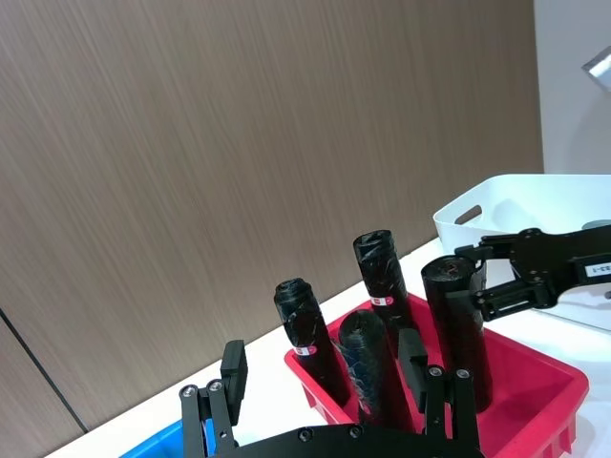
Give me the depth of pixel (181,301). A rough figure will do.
Approx. 54cm
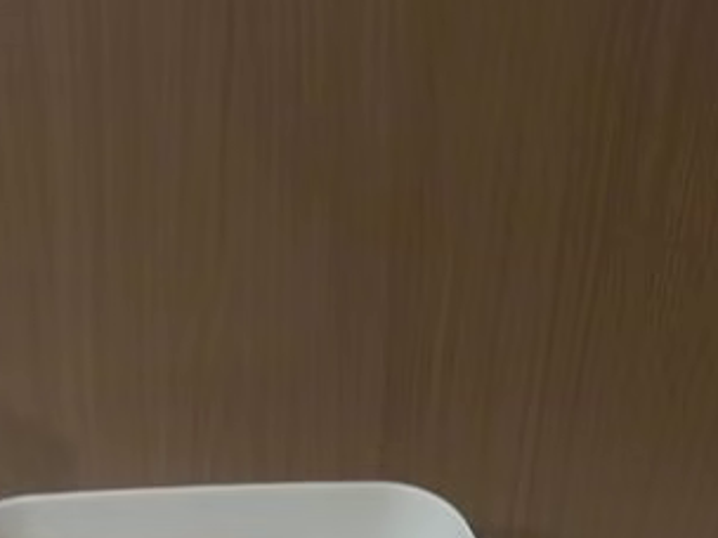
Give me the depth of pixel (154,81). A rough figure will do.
Approx. 41cm
